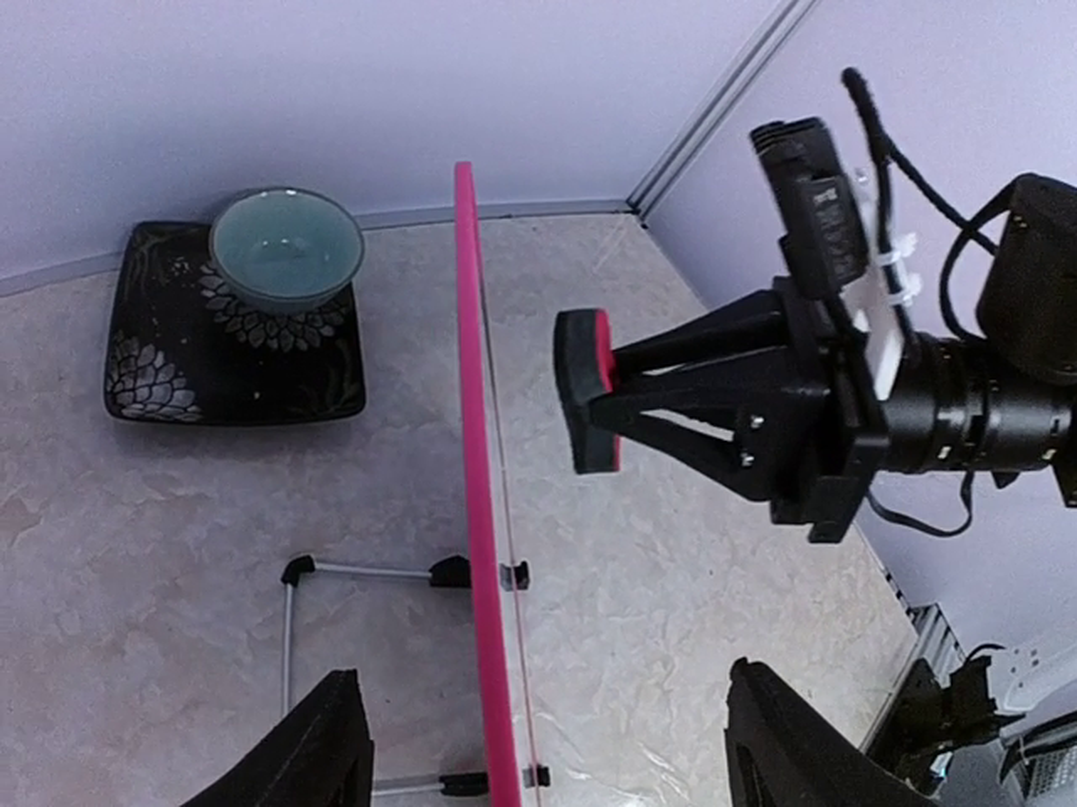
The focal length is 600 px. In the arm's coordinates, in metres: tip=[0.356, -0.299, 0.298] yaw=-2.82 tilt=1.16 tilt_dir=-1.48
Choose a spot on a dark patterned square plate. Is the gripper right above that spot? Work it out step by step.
Dark patterned square plate: at (196, 357)
Spot straight below the gripper: (327, 753)
Error right in the image ≈ -0.143 m
Error up in the image ≈ 0.250 m
Image right, in the arm's axes = (cos(yaw), sin(yaw)) = (cos(-2.82), sin(-2.82)) = (-0.949, -0.316)
Image up, in the arm's axes = (-sin(yaw), cos(yaw)) = (0.316, -0.949)
Move = error right × image right + error up × image up = -0.143 × (-0.949, -0.316) + 0.250 × (0.316, -0.949) = (0.215, -0.192) m
New position = tip + move = (0.356, -0.299) + (0.215, -0.192) = (0.571, -0.491) m
Length of the move = √(0.215² + (-0.192)²) = 0.288 m
Lined up (within 0.02 m)? 0.288 ≥ 0.02, so no
